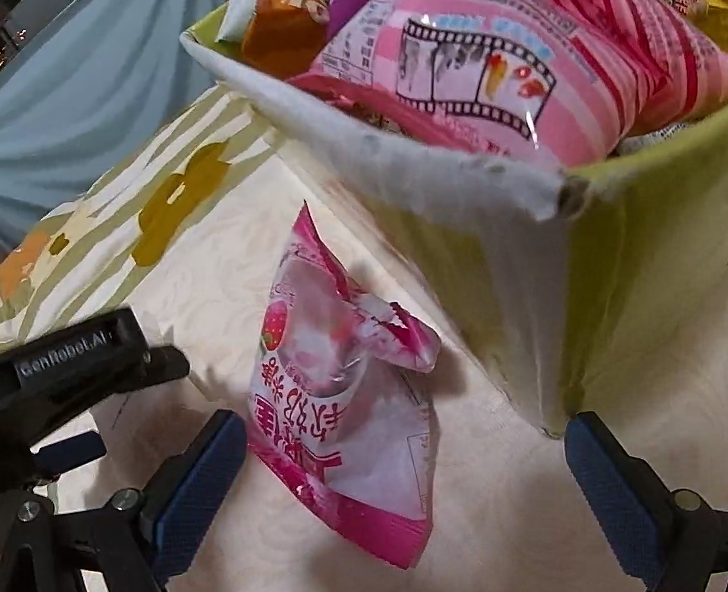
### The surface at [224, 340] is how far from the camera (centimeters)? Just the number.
22.5

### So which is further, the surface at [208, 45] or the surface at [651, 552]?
surface at [208, 45]

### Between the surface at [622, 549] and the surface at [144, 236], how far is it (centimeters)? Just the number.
81.4

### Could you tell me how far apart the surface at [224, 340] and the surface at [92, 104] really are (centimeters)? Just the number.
140.0

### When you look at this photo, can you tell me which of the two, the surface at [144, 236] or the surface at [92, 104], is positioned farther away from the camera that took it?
surface at [92, 104]

